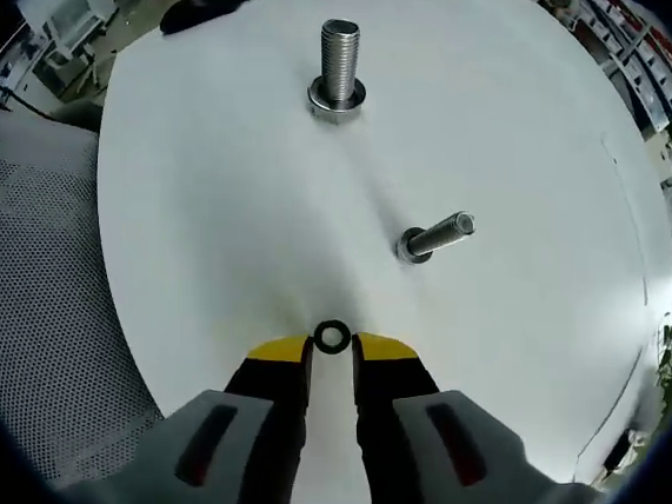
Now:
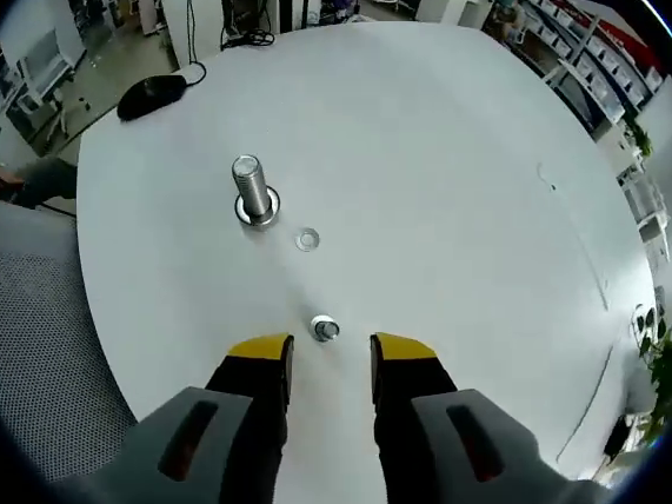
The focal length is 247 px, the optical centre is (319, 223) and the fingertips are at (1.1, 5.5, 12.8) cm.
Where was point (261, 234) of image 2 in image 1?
[337, 128]
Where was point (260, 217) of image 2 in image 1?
[339, 104]
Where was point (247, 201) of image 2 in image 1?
[331, 77]
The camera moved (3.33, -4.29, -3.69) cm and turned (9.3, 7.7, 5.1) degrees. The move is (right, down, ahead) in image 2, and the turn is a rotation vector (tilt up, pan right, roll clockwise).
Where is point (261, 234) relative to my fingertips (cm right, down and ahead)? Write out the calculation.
Same point in image 1: (337, 128)
Lens distortion: small
Corrected for the turn = (337, 128) rotated by (-9.3, -7.7, -5.1) degrees = (297, 172)
Parallax in y = 172 - 234 = -62 px
Pixels from centre = 172 - 223 = -51 px
Depth = (focal length × move down - pixels from centre × move ahead) / parallax = (247 × (-4.29) - (-51) × (-3.69)) / (-62) = (-1059.63 - 188.19) / (-62) = -1247.82 / (-62) = 20.1 cm
Right of the camera = (x - centre x) × depth / focal length = (261 - 319) × 20.1 / 247 = -4.7 cm
Down from the camera = (y - centre y) × depth / focal length = (234 - 223) × 20.1 / 247 = 0.9 cm
From the fingertips = (right, down, depth) - fingertips = (-4.7, 0.9, 20.1) - (1.1, 5.5, 12.8) = (-5.8, -4.6, 7.3) cm
Between the fingers? no
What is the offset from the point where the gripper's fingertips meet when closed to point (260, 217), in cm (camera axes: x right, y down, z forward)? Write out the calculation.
Same point in image 1: (339, 104)
Lens distortion: too large to triangulate
Depth by eye ≈ 19.0 cm
Right of the camera = (x - centre x) × depth / focal length = (260 - 319) × 19.0 / 247 = -4.5 cm
Down from the camera = (y - centre y) × depth / focal length = (217 - 223) × 19.0 / 247 = -0.5 cm
From the fingertips = (right, down, depth) - fingertips = (-4.5, -0.5, 19.0) - (1.1, 5.5, 12.8) = (-5.6, -6.0, 6.2) cm
Between the fingers? no
